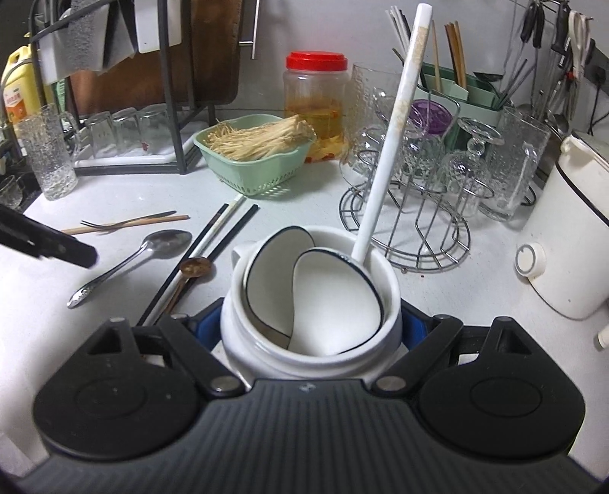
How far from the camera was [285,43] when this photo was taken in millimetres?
390

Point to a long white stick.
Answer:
(392, 125)

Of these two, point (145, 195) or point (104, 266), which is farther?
point (145, 195)

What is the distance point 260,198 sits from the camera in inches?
13.61

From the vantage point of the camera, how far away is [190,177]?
1.239 feet

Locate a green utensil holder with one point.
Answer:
[468, 91]

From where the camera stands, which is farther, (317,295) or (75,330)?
(75,330)

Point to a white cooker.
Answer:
(571,236)

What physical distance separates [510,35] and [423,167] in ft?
1.166

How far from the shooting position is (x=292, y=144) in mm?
314

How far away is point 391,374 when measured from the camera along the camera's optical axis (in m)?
0.057

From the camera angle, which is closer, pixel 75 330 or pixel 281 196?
pixel 75 330

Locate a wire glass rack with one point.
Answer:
(412, 181)

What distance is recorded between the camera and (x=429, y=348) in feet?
0.219

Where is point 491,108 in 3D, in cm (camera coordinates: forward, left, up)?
(32.2, -27.1, 18.5)

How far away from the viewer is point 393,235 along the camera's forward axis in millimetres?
308

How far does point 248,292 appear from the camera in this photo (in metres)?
0.092

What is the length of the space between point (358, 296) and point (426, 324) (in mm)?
27

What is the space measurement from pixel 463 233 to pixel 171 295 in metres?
0.335

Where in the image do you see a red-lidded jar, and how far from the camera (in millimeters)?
(316, 103), 370 millimeters

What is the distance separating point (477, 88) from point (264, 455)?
492 millimetres

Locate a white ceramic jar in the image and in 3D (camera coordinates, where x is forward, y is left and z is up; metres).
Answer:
[267,350], at (0.077, 0.012, -0.034)

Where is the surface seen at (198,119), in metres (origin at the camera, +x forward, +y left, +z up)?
(0.481, 0.211, 0.219)
